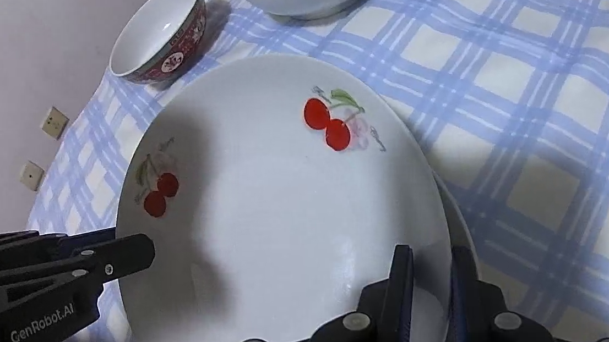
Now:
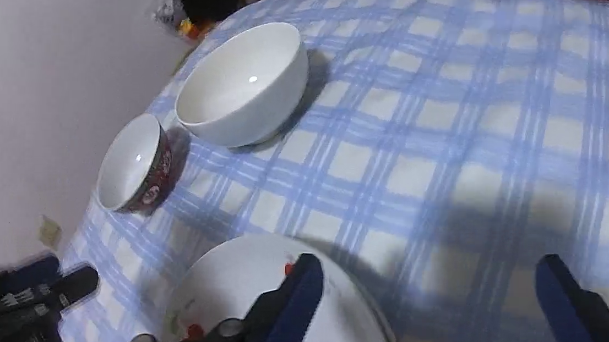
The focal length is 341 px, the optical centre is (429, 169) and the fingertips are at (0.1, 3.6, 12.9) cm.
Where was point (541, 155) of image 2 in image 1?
out of view
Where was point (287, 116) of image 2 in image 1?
out of view
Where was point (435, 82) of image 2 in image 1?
out of view
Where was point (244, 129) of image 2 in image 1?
out of view
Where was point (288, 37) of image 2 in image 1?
out of view
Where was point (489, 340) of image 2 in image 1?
[574, 278]
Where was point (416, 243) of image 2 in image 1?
[506, 150]
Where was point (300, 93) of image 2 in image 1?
out of view
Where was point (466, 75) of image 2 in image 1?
out of view
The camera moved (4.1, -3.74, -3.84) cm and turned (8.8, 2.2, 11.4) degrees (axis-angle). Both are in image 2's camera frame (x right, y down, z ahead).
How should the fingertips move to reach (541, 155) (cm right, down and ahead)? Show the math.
In image 1: out of view, so can't triangulate
Depth by eye ≈ 22.8 cm
Right of the camera ≈ 7.8 cm
Down from the camera ≈ -0.9 cm
Offset = (right, down, depth) − fingertips = (7.8, -0.9, 22.8) − (0.1, 3.6, 12.9) = (7.7, -4.5, 9.9) cm
Is that point where the fingertips would close? no
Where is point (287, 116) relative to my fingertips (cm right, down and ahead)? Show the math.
In image 1: out of view, so can't triangulate
Depth by eye ≈ 27.0 cm
Right of the camera ≈ -12.1 cm
Down from the camera ≈ -4.5 cm
Offset = (right, down, depth) − fingertips = (-12.1, -4.5, 27.0) − (0.1, 3.6, 12.9) = (-12.2, -8.1, 14.1) cm
Is that point where the fingertips would close? no
